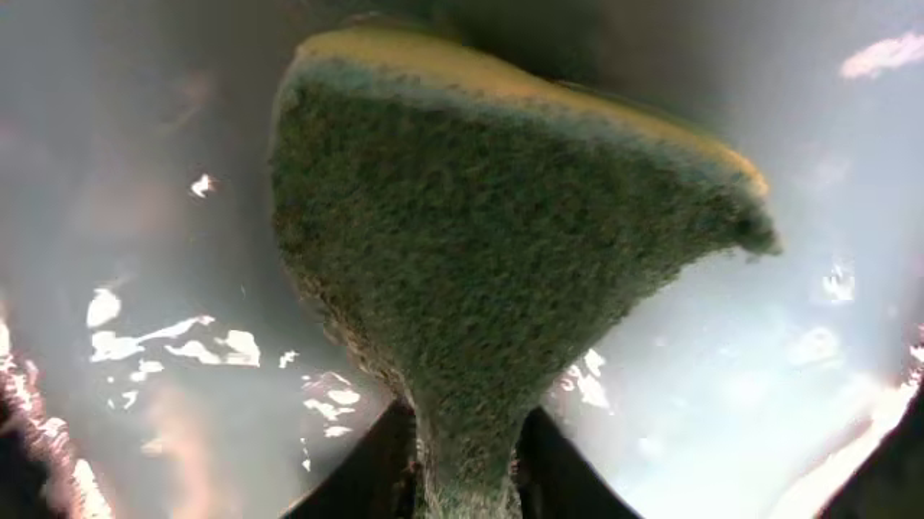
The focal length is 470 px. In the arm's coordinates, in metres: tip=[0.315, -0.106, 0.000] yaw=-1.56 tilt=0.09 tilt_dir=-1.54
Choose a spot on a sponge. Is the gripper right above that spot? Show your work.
Sponge: at (498, 203)
Spot straight below the gripper: (460, 425)
Error right in the image ≈ 0.005 m
Error up in the image ≈ 0.049 m
Image right, in the arm's axes = (cos(yaw), sin(yaw)) = (cos(-1.56), sin(-1.56)) = (0.011, -1.000)
Image up, in the arm's axes = (-sin(yaw), cos(yaw)) = (1.000, 0.011)
Move = error right * image right + error up * image up = 0.005 * (0.011, -1.000) + 0.049 * (1.000, 0.011) = (0.049, -0.004) m
New position = tip + move = (0.315, -0.106) + (0.049, -0.004) = (0.364, -0.110) m
Distance to move = sqrt(0.049^2 + (-0.004)^2) = 0.049 m
Lined up (within 0.02 m)? 0.049 >= 0.02, so no
